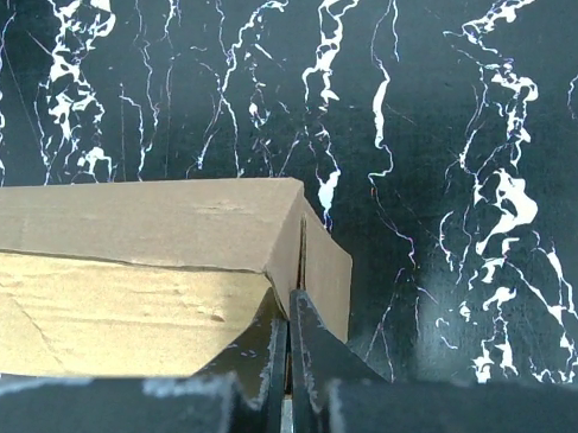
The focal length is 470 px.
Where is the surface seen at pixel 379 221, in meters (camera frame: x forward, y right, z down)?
(0.324, 0.063, 0.004)

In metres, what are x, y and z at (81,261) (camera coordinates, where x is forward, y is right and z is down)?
(0.148, -0.066, 0.014)

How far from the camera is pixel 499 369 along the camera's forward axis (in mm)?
297

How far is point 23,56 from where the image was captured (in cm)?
40.0

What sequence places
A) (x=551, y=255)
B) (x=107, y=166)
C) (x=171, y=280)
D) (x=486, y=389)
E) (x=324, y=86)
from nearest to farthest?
(x=486, y=389) < (x=171, y=280) < (x=551, y=255) < (x=324, y=86) < (x=107, y=166)

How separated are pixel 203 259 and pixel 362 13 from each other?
0.27 metres

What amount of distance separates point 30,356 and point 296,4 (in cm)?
29.6

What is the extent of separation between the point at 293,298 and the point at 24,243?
0.10 metres

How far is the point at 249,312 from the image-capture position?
0.14 m

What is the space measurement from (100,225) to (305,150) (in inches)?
7.63

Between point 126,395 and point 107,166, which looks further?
point 107,166

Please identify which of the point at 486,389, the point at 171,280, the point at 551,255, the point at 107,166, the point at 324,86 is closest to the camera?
the point at 486,389

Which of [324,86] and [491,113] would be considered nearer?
[491,113]

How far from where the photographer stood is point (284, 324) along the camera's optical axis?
115mm

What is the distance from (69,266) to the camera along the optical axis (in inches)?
5.92

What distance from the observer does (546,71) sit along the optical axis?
0.31 meters

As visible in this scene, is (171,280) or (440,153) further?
(440,153)

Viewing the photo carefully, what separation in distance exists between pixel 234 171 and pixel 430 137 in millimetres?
142

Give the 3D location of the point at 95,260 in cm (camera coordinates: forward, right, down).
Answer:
(14.7, -6.1, 1.4)

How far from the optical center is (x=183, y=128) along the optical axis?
362 millimetres

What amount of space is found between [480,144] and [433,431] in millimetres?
315

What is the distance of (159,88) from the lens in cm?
37.0

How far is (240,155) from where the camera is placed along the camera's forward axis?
35.0 cm
